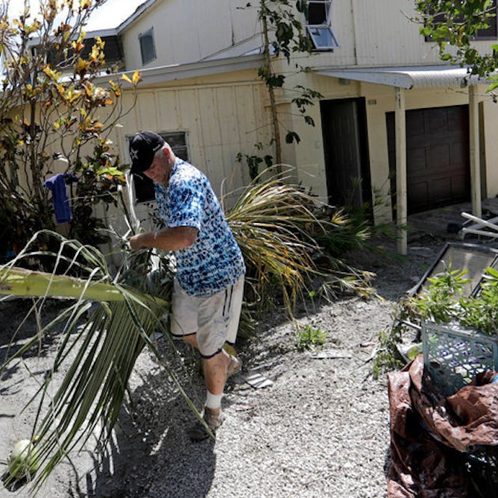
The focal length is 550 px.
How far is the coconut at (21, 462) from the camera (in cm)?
326.0
